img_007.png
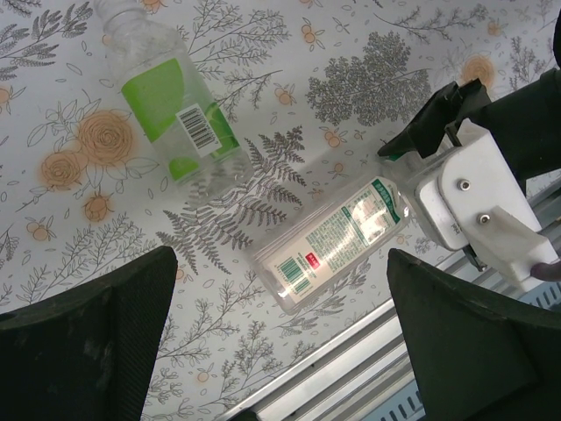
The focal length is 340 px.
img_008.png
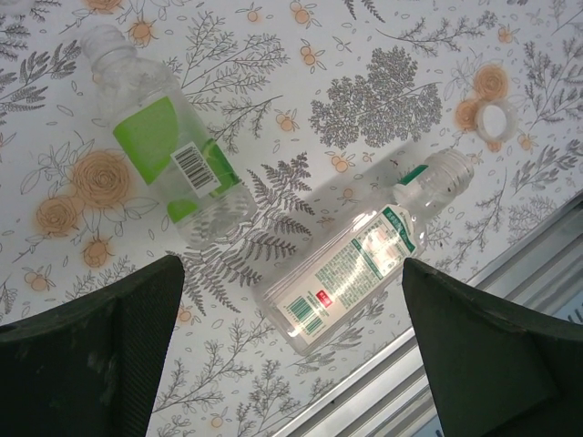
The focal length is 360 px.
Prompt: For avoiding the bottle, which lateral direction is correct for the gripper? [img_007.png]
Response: Right

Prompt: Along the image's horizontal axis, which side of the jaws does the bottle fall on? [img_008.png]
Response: Left

